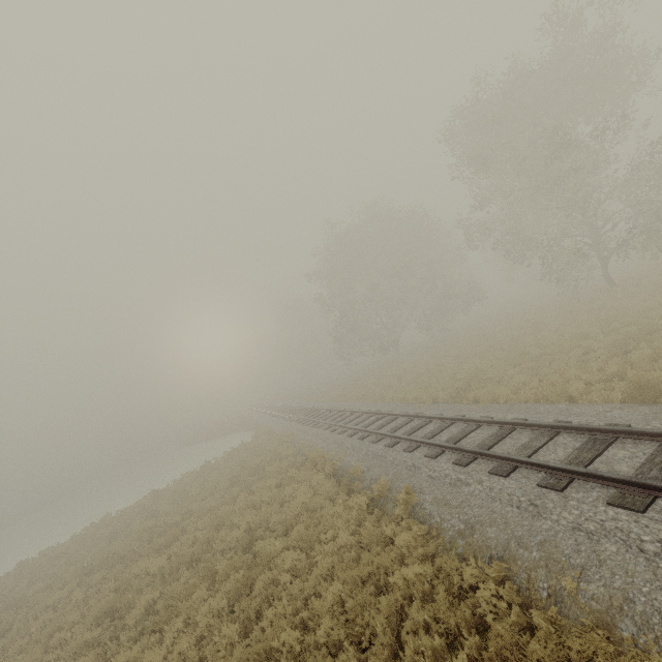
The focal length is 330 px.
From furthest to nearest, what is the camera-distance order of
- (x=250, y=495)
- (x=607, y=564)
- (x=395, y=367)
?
1. (x=395, y=367)
2. (x=250, y=495)
3. (x=607, y=564)

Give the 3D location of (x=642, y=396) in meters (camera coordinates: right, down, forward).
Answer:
(7.52, 1.58, 7.98)

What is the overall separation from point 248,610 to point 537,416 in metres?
8.53

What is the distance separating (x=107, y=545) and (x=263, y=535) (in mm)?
11599

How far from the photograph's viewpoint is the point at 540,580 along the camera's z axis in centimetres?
489

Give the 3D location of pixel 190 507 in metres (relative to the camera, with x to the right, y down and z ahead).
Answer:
(-6.96, 8.76, 16.44)

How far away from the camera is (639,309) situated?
1528 cm

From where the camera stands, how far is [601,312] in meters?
17.7

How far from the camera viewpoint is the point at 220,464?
23.6 m

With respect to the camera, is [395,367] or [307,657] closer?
[307,657]

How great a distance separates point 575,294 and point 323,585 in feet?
101

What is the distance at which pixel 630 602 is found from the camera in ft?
13.1

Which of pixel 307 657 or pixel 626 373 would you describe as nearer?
pixel 307 657

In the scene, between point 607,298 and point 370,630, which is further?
point 607,298

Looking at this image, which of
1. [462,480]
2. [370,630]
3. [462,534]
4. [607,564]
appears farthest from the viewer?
[462,480]

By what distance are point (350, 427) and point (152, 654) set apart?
10499 mm

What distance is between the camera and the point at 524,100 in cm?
2116

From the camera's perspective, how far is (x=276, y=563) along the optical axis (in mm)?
8445

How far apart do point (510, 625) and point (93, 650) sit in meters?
9.80
